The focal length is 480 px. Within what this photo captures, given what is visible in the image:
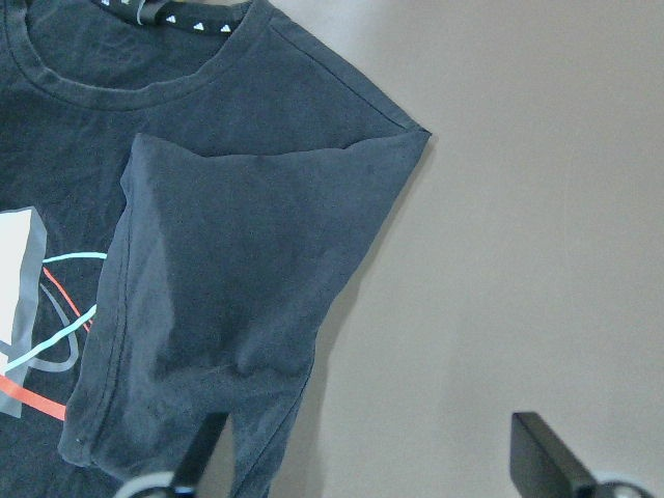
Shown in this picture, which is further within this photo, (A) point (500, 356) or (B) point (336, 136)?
(B) point (336, 136)

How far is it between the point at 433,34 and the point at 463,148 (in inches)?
3.75

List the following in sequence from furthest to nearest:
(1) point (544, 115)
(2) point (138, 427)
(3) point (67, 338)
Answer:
1. (1) point (544, 115)
2. (3) point (67, 338)
3. (2) point (138, 427)

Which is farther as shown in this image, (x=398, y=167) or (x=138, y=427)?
(x=398, y=167)

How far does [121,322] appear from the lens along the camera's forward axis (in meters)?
0.284

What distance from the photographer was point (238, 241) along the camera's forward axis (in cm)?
28.3

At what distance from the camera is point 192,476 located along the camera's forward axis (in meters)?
0.104

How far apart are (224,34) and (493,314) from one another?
0.893 feet

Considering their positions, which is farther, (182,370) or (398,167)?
(398,167)

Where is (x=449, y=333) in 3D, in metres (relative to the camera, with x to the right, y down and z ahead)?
(0.069, 0.051, 0.284)

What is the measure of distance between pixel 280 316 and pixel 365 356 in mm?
55

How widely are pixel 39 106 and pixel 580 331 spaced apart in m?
0.387

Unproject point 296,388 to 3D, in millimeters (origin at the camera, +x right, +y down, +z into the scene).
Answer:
(-20, 77, 261)

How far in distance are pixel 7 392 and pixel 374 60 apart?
31.7cm

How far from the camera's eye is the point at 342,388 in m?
0.277

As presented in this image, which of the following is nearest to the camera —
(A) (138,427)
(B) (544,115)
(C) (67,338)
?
(A) (138,427)

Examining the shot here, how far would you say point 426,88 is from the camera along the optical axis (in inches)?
13.15

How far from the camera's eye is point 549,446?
117mm

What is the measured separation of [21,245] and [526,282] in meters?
0.320

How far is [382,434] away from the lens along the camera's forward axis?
0.884 feet

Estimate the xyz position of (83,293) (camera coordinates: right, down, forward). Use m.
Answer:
(-0.155, 0.029, 0.298)

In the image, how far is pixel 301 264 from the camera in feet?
0.942

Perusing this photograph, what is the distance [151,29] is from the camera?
1.167 feet
